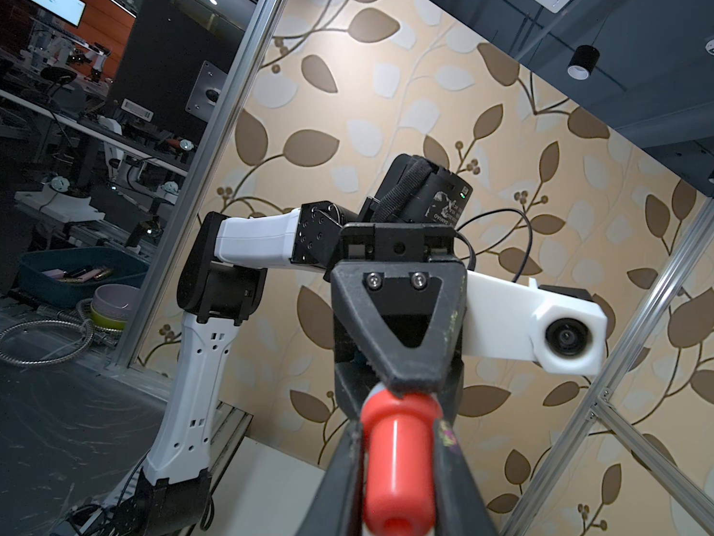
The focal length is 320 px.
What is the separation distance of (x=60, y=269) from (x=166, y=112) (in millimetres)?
565

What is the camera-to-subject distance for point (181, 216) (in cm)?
74.1

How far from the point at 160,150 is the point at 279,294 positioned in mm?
443

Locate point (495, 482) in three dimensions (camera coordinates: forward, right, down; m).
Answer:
(0.856, 0.381, 0.546)

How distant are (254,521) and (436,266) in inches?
26.36

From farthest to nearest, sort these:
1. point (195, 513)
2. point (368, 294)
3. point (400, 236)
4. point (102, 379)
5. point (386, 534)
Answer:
point (102, 379) → point (195, 513) → point (400, 236) → point (368, 294) → point (386, 534)

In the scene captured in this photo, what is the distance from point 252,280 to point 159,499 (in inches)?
11.05

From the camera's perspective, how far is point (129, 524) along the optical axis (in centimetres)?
46.7

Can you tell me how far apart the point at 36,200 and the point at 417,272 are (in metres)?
1.573

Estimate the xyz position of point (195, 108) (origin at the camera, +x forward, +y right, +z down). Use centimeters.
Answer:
(82.4, -38.1, -36.0)

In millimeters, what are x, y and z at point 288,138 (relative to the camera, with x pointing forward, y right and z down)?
(724, -144, -264)

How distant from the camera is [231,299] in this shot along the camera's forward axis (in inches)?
18.68

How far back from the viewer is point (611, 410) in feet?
2.410

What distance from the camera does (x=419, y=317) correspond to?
15.4 cm

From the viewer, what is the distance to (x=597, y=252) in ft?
2.385

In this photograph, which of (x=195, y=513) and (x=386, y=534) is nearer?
(x=386, y=534)

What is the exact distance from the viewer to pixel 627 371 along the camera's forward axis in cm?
74.9

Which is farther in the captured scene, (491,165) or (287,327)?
(287,327)

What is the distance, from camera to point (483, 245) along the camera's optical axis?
0.745 metres

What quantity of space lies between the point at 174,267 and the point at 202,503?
0.457 m

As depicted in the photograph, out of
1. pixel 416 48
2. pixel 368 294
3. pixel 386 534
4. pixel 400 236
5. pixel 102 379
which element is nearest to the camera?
pixel 386 534

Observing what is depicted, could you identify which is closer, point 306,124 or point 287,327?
point 306,124

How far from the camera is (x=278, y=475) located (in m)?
0.737
